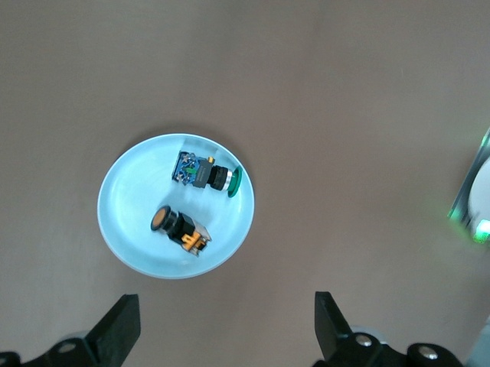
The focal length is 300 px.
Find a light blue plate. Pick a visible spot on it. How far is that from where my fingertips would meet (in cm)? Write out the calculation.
Where the fingertips would meet: at (228, 298), depth ≈ 16.4 cm
Light blue plate: at (138, 185), depth ≈ 35.4 cm
Ahead = object depth - fingertip depth = 35.4 - 16.4 = 19.0 cm
Right of the fingertips ≈ -11.9 cm
Down from the fingertips ≈ -6.4 cm
Straight-line distance = sqrt(ahead^2 + right^2 + down^2) = sqrt(19.0^2 + (-11.9)^2 + (-6.4)^2) = 23.3 cm
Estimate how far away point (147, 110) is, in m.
0.336
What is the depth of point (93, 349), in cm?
10.8
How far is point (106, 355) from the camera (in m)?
0.115
